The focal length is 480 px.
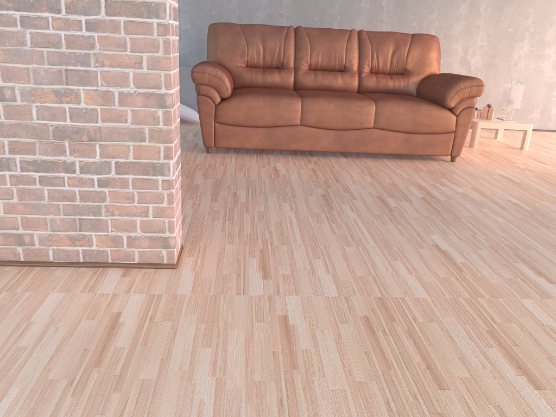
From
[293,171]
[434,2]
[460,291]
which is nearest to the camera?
[460,291]

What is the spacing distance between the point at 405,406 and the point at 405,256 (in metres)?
0.93

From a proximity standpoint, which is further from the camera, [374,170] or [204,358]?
[374,170]

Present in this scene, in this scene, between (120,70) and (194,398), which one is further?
(120,70)

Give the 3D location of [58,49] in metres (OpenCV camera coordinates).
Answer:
(-0.71, -0.52, 1.56)

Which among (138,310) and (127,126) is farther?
(127,126)

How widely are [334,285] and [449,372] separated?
21.3 inches

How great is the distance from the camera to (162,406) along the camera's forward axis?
3.80ft

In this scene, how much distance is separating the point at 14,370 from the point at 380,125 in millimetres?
2990

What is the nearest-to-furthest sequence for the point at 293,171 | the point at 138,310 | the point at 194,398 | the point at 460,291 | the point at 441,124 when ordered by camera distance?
the point at 194,398, the point at 138,310, the point at 460,291, the point at 293,171, the point at 441,124

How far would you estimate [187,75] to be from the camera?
16.2ft

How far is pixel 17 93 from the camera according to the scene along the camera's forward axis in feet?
5.24

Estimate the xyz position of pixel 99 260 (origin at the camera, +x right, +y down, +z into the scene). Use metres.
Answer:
(-0.67, 0.20, 1.81)

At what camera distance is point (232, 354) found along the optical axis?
4.48 ft

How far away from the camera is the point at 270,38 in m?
4.10

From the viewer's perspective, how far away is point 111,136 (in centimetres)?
166

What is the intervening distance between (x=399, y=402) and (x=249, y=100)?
2694mm

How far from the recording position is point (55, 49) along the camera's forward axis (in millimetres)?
1558

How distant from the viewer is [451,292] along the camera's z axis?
1773 millimetres

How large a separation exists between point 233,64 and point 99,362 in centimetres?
323

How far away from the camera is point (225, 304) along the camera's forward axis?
1.61 meters

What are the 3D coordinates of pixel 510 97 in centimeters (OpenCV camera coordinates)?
(215, -102, 444)

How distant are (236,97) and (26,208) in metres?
2.08
